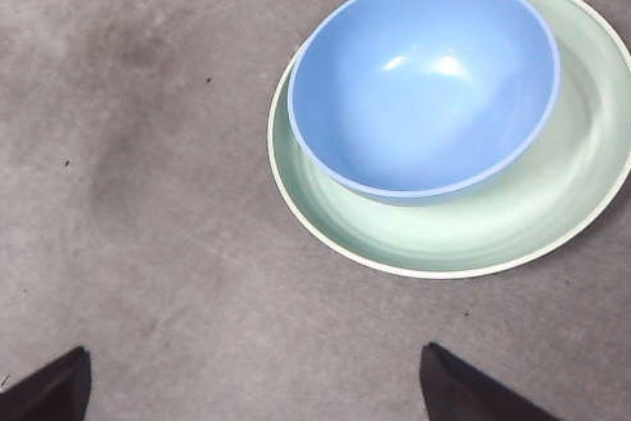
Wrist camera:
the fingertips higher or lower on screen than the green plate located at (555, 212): lower
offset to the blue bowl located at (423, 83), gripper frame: right by 106 mm; up by 22 mm; forward by 271 mm
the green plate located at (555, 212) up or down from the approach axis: down
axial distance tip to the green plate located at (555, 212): 183 mm
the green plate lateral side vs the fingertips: right
